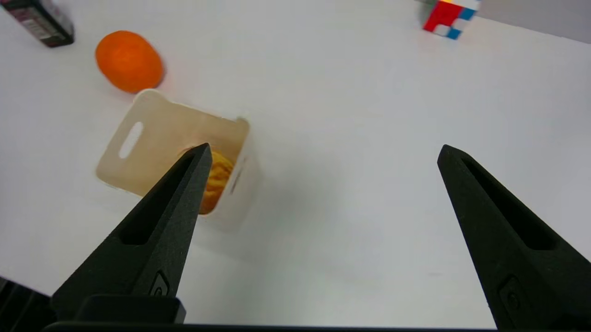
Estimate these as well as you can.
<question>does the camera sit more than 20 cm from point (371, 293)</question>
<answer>Yes.</answer>
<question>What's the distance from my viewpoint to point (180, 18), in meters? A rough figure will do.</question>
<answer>~0.47 m.</answer>
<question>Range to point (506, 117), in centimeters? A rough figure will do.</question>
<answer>~42 cm.</answer>
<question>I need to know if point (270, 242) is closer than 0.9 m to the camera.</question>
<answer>Yes.</answer>
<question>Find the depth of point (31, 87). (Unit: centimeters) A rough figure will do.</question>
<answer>~43 cm.</answer>
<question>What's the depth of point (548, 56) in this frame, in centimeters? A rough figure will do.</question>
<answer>~46 cm.</answer>
